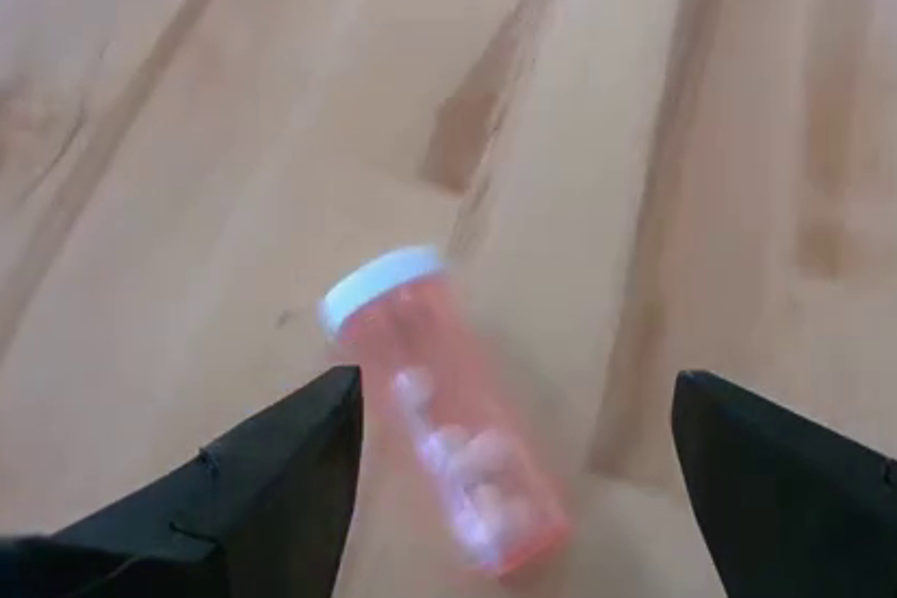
How much length does the orange-red medicine bottle seen at 453,436 have (mm)?
Answer: The length of the orange-red medicine bottle seen at 453,436 is about 72 millimetres.
How much jaw opening does the orange-red medicine bottle seen at 453,436 require (mm)?
Answer: The physical width of the orange-red medicine bottle seen at 453,436 comes out to 23 millimetres.
Estimate how far from the lens the orange-red medicine bottle seen at 453,436 is. [mm]
Answer: Looking through the camera, the orange-red medicine bottle seen at 453,436 is about 147 millimetres away.
